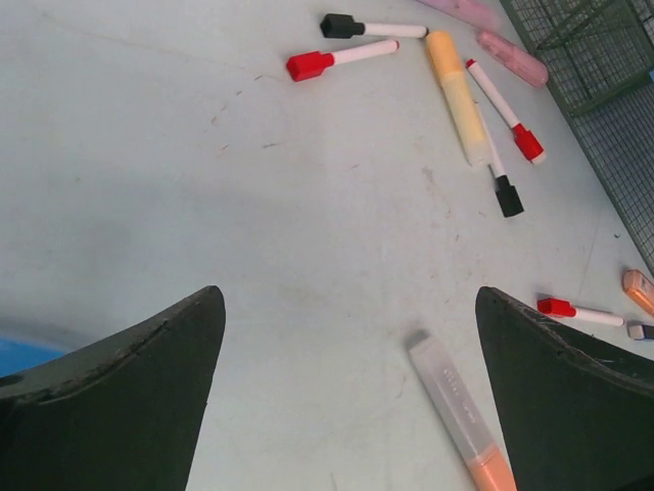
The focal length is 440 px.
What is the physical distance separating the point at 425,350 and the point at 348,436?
68 mm

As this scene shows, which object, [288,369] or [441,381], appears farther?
[441,381]

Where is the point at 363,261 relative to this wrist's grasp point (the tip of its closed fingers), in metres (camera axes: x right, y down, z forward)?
(0.016, -0.008, 0.127)

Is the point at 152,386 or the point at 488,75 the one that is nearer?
the point at 152,386

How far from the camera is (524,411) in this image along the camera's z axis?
10.6cm

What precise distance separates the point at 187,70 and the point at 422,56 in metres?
0.198

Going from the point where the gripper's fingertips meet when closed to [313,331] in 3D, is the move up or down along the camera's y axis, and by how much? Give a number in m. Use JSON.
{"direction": "down", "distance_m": 0.030}

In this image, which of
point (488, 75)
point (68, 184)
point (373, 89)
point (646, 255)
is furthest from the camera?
point (646, 255)

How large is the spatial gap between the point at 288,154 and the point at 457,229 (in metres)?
0.137

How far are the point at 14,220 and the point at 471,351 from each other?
26.7cm

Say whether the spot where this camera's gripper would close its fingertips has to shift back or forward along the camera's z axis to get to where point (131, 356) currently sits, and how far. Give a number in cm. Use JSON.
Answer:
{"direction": "back", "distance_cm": 5.7}

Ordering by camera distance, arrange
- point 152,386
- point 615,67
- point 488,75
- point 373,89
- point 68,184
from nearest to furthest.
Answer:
1. point 152,386
2. point 68,184
3. point 373,89
4. point 488,75
5. point 615,67

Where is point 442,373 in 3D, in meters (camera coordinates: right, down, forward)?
(0.071, 0.078, 0.263)

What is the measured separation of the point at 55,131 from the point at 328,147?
0.150 m

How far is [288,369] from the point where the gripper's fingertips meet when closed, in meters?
0.101

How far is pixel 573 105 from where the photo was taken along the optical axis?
0.446 meters

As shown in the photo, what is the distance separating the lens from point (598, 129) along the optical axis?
461 mm

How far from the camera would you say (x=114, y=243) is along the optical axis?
0.707ft

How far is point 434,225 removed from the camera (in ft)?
1.024

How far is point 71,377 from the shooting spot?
79 millimetres

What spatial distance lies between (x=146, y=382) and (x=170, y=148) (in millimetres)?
172

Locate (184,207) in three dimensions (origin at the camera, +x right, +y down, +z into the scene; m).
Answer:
(-0.074, -0.020, 0.236)

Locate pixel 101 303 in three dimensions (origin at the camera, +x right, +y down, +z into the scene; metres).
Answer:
(-0.102, 0.026, 0.205)

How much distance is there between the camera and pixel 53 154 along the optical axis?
0.706ft

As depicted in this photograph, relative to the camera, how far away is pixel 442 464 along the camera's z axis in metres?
0.258

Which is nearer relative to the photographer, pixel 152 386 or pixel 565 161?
pixel 152 386

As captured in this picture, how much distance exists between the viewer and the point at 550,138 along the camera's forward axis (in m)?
0.416
